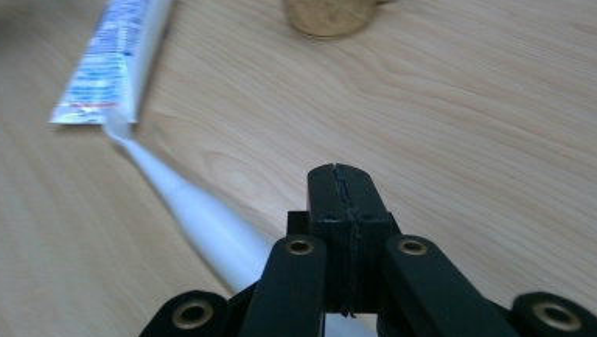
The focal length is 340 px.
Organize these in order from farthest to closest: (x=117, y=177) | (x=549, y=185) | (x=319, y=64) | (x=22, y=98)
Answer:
(x=22, y=98) → (x=319, y=64) → (x=117, y=177) → (x=549, y=185)

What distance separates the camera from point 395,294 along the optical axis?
0.06m

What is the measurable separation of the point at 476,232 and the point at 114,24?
10.20 inches

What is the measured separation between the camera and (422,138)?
0.18 meters

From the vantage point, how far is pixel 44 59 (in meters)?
0.28

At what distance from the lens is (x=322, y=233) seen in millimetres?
77

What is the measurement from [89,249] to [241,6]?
0.21m

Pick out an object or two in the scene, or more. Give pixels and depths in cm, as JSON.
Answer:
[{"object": "tube", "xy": [120, 55], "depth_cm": 22.6}, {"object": "toothbrush", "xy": [204, 218], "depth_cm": 17.4}, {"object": "cup", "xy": [331, 10], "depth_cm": 22.6}]

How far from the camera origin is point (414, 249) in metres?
0.07

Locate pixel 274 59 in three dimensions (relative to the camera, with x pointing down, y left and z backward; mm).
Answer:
(-77, 17, -239)

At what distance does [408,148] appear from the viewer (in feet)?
0.60

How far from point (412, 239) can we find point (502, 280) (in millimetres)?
97

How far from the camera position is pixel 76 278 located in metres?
0.17

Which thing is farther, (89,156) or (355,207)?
(89,156)

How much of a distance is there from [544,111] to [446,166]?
69 mm

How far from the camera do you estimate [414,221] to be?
16.0cm

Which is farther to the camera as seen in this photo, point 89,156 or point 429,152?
point 89,156

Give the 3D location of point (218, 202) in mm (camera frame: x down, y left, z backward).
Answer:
(18, 42, -181)
